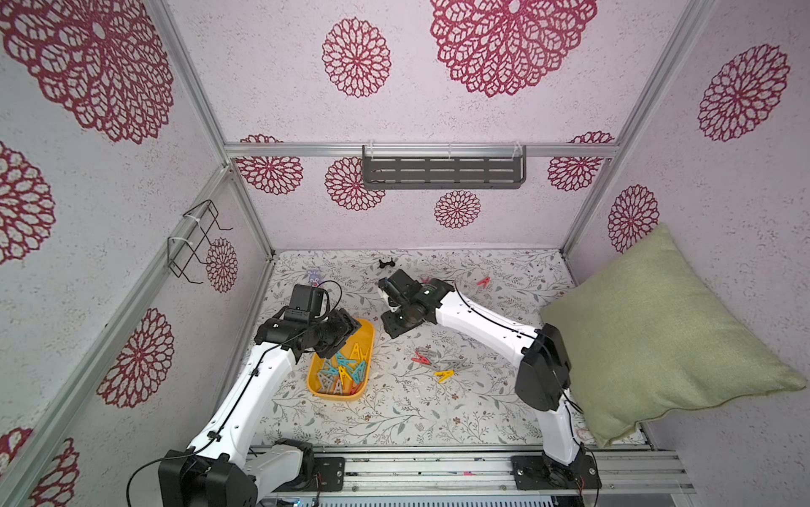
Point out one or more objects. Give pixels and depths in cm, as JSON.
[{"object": "green pillow", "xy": [646, 331], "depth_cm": 70.6}, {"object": "black bow clip", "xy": [392, 263], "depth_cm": 119.9}]
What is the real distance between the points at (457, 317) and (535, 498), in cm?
50.6
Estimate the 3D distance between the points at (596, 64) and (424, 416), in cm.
101.4
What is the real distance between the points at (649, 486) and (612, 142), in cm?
93.6
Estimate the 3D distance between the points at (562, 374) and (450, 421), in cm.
39.3
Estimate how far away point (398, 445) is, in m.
0.807
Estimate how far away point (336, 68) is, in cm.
80.1
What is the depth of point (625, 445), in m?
0.808
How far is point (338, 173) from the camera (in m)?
1.030
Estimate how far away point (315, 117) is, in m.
0.892
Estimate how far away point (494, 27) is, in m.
0.741
